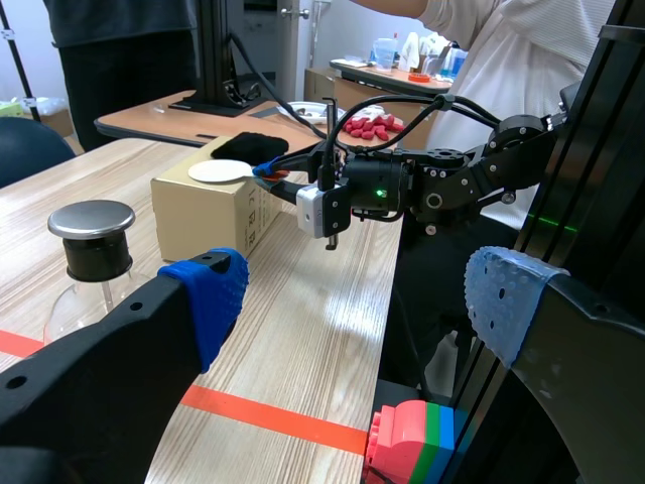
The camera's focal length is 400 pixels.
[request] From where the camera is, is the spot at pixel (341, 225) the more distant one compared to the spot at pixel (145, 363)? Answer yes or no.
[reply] yes
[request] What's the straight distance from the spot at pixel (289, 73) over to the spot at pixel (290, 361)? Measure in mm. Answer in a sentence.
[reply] The actual distance between the spot at pixel (289, 73) and the spot at pixel (290, 361) is close to 2649 mm.
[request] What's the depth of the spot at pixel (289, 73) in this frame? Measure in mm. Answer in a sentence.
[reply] The camera depth at the spot at pixel (289, 73) is 2664 mm.
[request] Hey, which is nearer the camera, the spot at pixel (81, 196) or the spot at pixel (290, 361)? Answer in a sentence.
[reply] Comparing the spot at pixel (81, 196) and the spot at pixel (290, 361), the smaller distance from the camera belongs to the spot at pixel (290, 361).
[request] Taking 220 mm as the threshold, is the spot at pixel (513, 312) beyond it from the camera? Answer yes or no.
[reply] no
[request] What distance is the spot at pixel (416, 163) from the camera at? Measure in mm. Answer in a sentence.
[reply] The distance between the lens and the spot at pixel (416, 163) is 381 mm.
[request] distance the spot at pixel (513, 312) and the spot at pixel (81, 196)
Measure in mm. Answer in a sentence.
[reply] The distance separating the spot at pixel (513, 312) and the spot at pixel (81, 196) is roughly 647 mm.
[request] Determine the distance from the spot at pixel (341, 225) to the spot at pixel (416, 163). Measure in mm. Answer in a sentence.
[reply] The direct distance between the spot at pixel (341, 225) and the spot at pixel (416, 163) works out to 97 mm.
